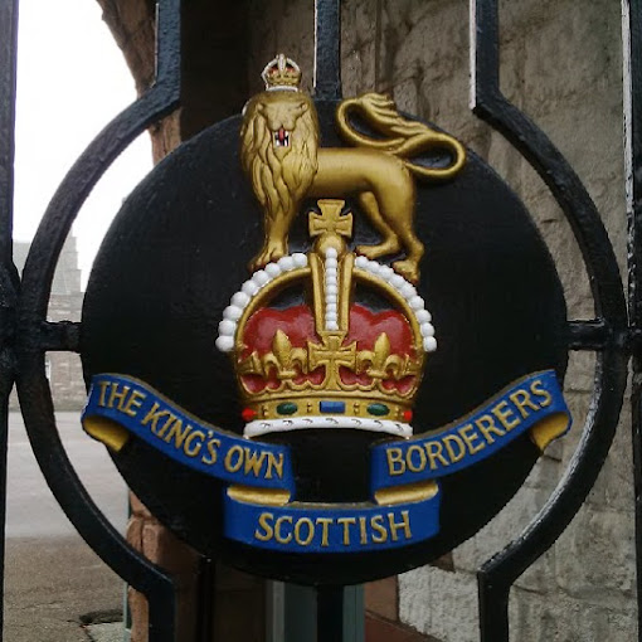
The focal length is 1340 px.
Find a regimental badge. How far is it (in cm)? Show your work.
Pixel: (325, 337)
Opposite edges: (246, 107), (404, 568)
Span in pixels = √((404 − 246)² + (568 − 107)²) = 487 px
True span ≈ 40.3 cm
Distance from the camera = focal length × true span ÷ span in pixels = 1340 × 40.3 ÷ 487 = 110.9 cm
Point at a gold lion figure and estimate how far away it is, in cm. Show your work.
Pixel: (336, 168)
Opposite edges: (243, 125), (414, 198)
Span in pixels = √((414 − 243)² + (198 − 125)²) = 186 px
True span ≈ 15.4 cm
Distance from the camera = focal length × true span ÷ span in pixels = 1340 × 15.4 ÷ 186 = 110.9 cm
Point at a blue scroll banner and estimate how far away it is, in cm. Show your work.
Pixel: (276, 468)
Opposite edges: (87, 431), (559, 434)
Span in pixels = √((559 − 87)² + (434 − 431)²) = 472 px
True span ≈ 38.3 cm
Distance from the camera = focal length × true span ÷ span in pixels = 1340 × 38.3 ÷ 472 = 108.7 cm
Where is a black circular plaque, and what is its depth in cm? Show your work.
Pixel: (199, 281)
Opposite edges: (86, 311), (562, 371)
Span in pixels = √((562 − 86)² + (371 − 311)²) = 480 px
True span ≈ 39.9 cm
Distance from the camera = focal length × true span ÷ span in pixels = 1340 × 39.9 ÷ 480 = 111.4 cm
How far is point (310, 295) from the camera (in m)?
1.107
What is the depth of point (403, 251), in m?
1.129
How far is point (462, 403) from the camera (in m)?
1.136
